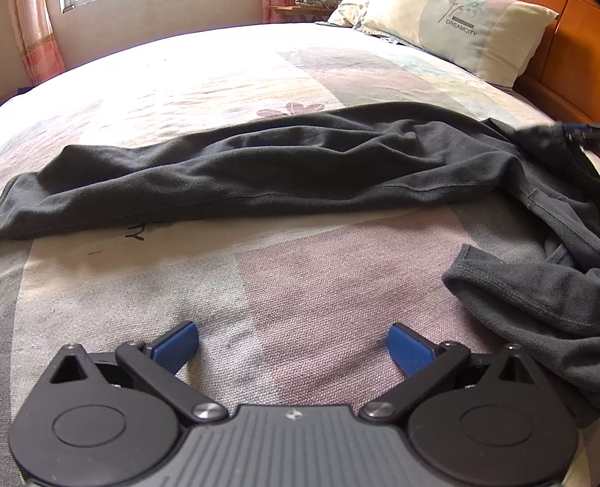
> whats closer to the camera the pastel patchwork bedsheet at (x=297, y=289) or the surface at (x=166, y=444)
the surface at (x=166, y=444)
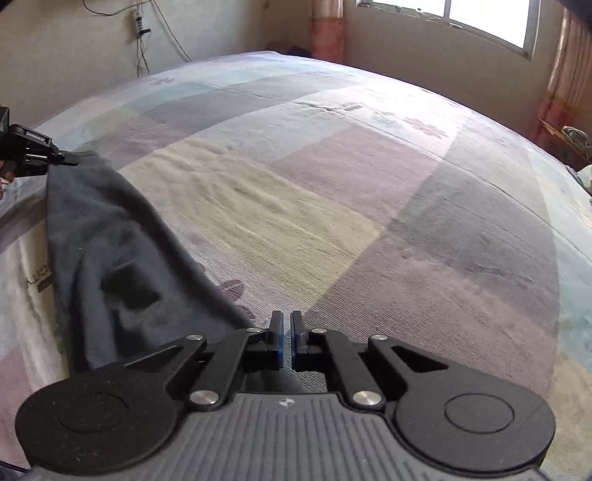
> whats closer to the camera the surface at (x=177, y=113) or the dark grey knit garment at (x=111, y=259)
the dark grey knit garment at (x=111, y=259)
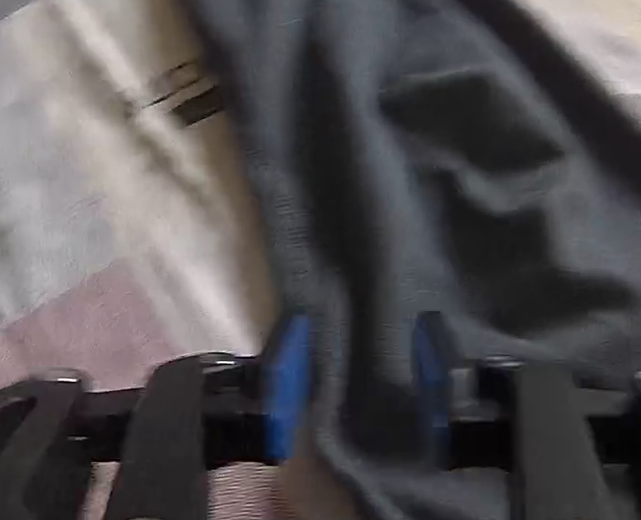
> whats closer to the camera the dark garment at (x=435, y=117) or the surface at (x=128, y=38)
the dark garment at (x=435, y=117)
